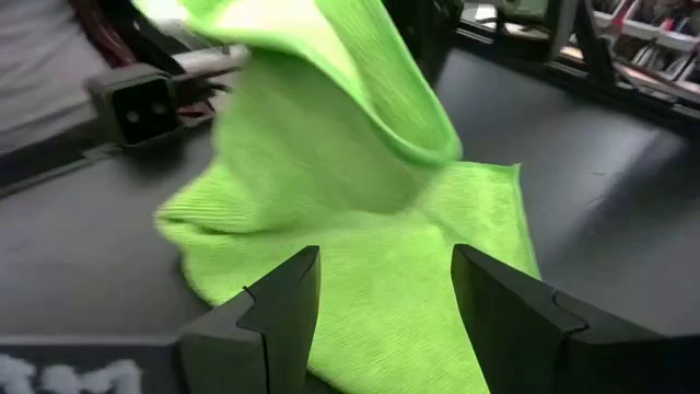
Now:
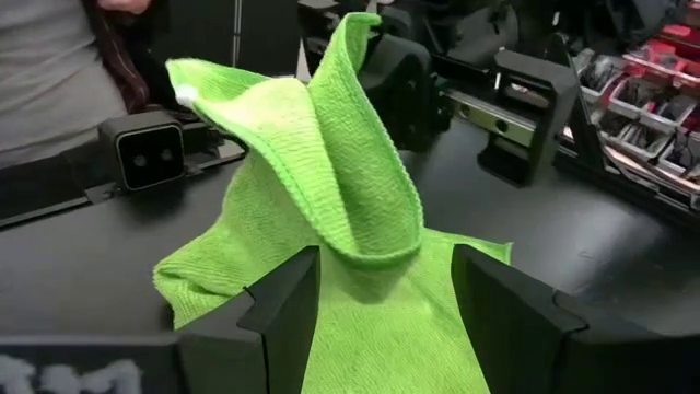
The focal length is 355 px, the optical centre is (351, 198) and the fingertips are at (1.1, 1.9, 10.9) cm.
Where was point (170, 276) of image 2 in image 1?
[172, 221]
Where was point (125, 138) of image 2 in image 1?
[116, 92]
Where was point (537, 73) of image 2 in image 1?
out of view
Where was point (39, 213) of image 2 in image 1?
[39, 179]
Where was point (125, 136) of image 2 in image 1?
[116, 90]
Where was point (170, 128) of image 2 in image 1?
[158, 80]
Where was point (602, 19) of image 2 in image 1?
out of view
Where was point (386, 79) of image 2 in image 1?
out of view
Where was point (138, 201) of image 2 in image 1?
[137, 159]
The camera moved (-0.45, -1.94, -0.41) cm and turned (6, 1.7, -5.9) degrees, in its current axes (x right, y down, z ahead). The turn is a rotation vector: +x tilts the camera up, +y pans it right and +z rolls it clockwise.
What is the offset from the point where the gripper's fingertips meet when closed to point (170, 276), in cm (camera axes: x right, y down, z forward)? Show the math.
Match in image 1: (172, 221)
Lens distortion: small
Corrected for the turn = (172, 221) rotated by (-6, -1.7, 5.9) degrees = (153, 240)
Shift in y = 240 − 276 = -36 px
Pixels from centre = 240 − 198 = 42 px
Depth = (focal length × move down − pixels from centre × move ahead) ÷ shift = (355 × (-1.94) − 42 × (-0.41)) ÷ (-36) = (-688.7 − (-17.22)) ÷ (-36) = -671.48 ÷ (-36) = 18.7 cm
Right of the camera = (x − centre x) × depth ÷ focal length = (170 − 351) × 18.7 ÷ 355 = -9.5 cm
Down from the camera = (y − centre y) × depth ÷ focal length = (276 − 198) × 18.7 ÷ 355 = 4.1 cm
Offset = (right, down, depth) − fingertips = (-9.5, 4.1, 18.7) − (1.1, 1.9, 10.9) = (-10.6, 2.2, 7.8) cm
Is that point where the fingertips would close? no
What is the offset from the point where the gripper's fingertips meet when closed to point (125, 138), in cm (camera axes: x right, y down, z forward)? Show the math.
Match in image 1: (116, 92)
Lens distortion: small
Corrected for the turn = (116, 92) rotated by (-6, -1.7, 5.9) degrees = (118, 106)
Shift in y = 106 − 138 = -32 px
Pixels from centre = 106 − 198 = -92 px
Depth = (focal length × move down − pixels from centre × move ahead) ÷ shift = (355 × (-1.94) − (-92) × (-0.41)) ÷ (-32) = (-688.7 − 37.72) ÷ (-32) = -726.42 ÷ (-32) = 22.7 cm
Right of the camera ≈ -14.6 cm
Down from the camera ≈ -3.9 cm
Offset = (right, down, depth) − fingertips = (-14.6, -3.9, 22.7) − (1.1, 1.9, 10.9) = (-15.7, -5.8, 11.8) cm
Is that point where the fingertips would close? no
